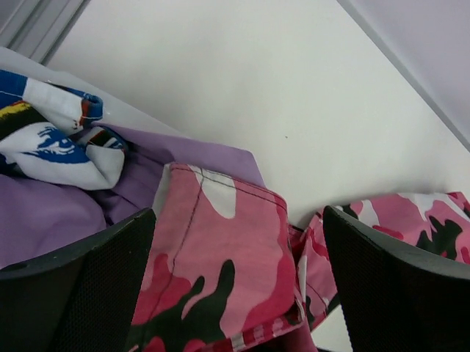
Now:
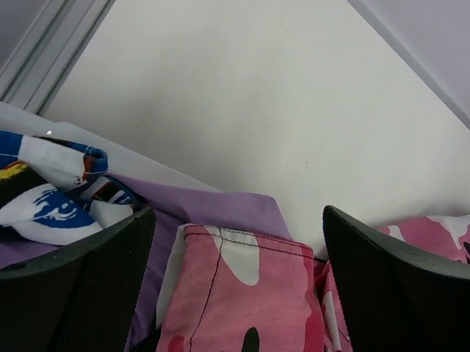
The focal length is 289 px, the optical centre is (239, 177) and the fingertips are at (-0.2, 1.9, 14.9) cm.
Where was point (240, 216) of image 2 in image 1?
[220, 162]
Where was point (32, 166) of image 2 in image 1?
[35, 107]
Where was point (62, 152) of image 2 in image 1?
[62, 95]
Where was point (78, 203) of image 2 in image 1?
[75, 143]
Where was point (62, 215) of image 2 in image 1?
[62, 149]
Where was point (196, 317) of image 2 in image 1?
[179, 239]
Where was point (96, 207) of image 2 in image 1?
[91, 150]
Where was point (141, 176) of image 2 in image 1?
[131, 125]
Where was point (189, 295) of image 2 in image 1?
[173, 219]
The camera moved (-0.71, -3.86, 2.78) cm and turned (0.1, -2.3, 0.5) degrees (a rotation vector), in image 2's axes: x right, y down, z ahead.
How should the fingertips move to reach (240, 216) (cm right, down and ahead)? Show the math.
Match in image 1: (220, 162)
Lens distortion: small
Corrected for the turn = (220, 162) rotated by (-0.1, 2.3, -0.5) degrees = (232, 163)
Parallax in y = 163 - 216 = -53 px
Pixels from centre = 163 - 177 = -14 px
Depth = (focal length × move down - pixels from centre × move ahead) / parallax = (289 × (-3.86) - (-14) × 2.78) / (-53) = (-1115.54 - (-38.92)) / (-53) = -1076.62 / (-53) = 20.3 cm
Right of the camera = (x - centre x) × depth / focal length = (240 - 239) × 20.3 / 289 = 0.1 cm
Down from the camera = (y - centre y) × depth / focal length = (216 - 177) × 20.3 / 289 = 2.7 cm
From the fingertips = (right, down, depth) - fingertips = (0.1, 2.7, 20.3) - (-0.2, 1.9, 14.9) = (0.3, 0.8, 5.4) cm
Between the fingers? no
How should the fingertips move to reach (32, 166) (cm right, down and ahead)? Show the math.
Match in image 1: (35, 107)
Lens distortion: small
Corrected for the turn = (35, 107) rotated by (-0.1, 2.3, -0.5) degrees = (51, 111)
Parallax in y = 111 - 166 = -55 px
Pixels from centre = 111 - 177 = -66 px
Depth = (focal length × move down - pixels from centre × move ahead) / parallax = (289 × (-3.86) - (-66) × 2.78) / (-55) = (-1115.54 - (-183.48)) / (-55) = -932.06 / (-55) = 16.9 cm
Right of the camera = (x - centre x) × depth / focal length = (32 - 239) × 16.9 / 289 = -12.1 cm
Down from the camera = (y - centre y) × depth / focal length = (166 - 177) × 16.9 / 289 = -0.6 cm
From the fingertips = (right, down, depth) - fingertips = (-12.1, -0.6, 16.9) - (-0.2, 1.9, 14.9) = (-11.9, -2.5, 2.0) cm
Between the fingers? no
